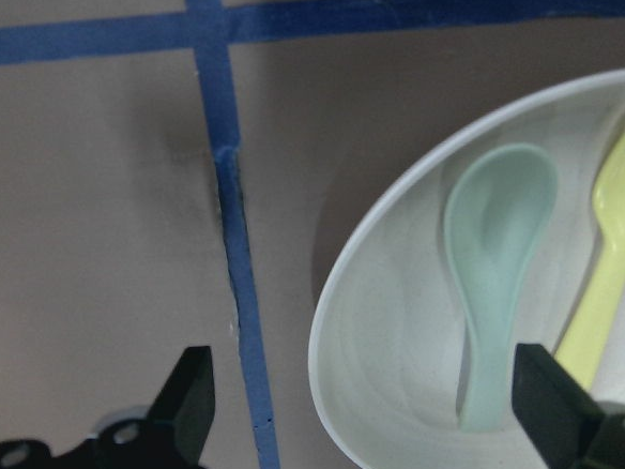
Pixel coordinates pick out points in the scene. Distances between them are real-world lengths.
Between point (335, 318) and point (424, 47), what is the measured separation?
4.19 inches

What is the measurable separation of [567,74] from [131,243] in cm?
15.6

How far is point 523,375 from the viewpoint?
135 mm

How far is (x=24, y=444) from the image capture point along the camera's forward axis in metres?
0.095

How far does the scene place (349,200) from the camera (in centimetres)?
17.5

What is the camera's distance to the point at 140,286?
0.184 meters

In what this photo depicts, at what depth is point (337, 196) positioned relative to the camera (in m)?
0.174

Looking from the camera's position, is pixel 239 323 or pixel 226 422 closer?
pixel 239 323

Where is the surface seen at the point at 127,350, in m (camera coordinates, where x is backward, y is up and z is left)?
(-0.199, -0.046, 0.073)

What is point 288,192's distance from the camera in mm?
171

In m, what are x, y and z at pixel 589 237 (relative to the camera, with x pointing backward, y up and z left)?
(-0.194, -0.001, -0.109)

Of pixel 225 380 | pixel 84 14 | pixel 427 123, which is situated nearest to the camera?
pixel 84 14

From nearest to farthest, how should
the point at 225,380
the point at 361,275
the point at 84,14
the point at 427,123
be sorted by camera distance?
1. the point at 84,14
2. the point at 427,123
3. the point at 361,275
4. the point at 225,380

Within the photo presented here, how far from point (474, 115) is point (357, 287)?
0.251 feet

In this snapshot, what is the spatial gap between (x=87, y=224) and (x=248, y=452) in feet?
0.444

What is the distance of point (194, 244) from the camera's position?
177 millimetres

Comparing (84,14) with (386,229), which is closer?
(84,14)

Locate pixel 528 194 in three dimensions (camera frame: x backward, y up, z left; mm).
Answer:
(-178, 14, -78)

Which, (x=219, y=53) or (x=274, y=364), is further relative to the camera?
(x=274, y=364)

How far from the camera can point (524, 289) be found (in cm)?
20.5

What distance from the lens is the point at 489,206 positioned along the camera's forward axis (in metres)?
0.178

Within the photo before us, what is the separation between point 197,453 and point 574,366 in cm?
16.7

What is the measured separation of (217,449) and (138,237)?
11.8 centimetres
